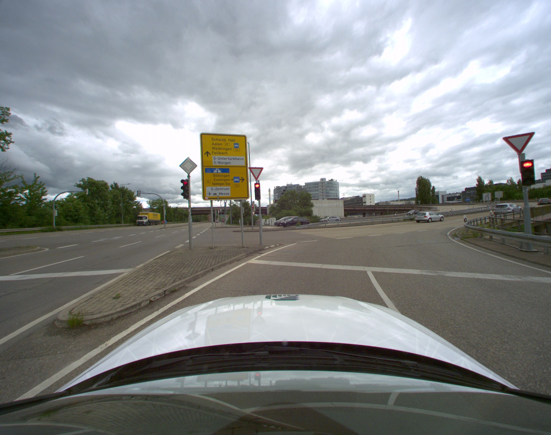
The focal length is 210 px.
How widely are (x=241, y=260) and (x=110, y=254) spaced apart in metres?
6.67

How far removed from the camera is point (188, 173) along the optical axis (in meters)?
10.1

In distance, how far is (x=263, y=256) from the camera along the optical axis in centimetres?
785

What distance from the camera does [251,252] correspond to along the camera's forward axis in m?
8.45

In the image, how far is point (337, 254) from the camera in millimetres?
8016

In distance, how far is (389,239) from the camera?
1250 cm

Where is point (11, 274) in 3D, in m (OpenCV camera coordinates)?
(-7.70, 1.66, 5.92)

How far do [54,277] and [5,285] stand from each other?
31.2 inches

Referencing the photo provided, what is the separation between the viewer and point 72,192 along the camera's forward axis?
32614 mm

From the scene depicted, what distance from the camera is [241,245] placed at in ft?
36.0

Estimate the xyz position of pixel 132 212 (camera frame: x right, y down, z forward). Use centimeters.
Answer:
(-4463, -126, 6274)

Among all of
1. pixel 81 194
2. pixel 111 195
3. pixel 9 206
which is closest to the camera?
pixel 9 206

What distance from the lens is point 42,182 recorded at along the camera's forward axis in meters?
30.7

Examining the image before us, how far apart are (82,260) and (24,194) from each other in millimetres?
35723

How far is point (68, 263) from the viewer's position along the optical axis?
7.42m

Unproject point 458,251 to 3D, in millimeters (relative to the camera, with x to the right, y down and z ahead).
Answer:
(7036, 1376, 8101)

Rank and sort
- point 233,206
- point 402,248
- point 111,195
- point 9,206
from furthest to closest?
1. point 233,206
2. point 111,195
3. point 9,206
4. point 402,248

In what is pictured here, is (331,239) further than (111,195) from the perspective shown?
No

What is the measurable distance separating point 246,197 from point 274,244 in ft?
9.55

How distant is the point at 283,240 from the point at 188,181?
6.85 meters

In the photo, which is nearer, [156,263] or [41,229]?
[156,263]

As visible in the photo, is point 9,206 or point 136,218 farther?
point 136,218

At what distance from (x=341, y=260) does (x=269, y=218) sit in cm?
4795
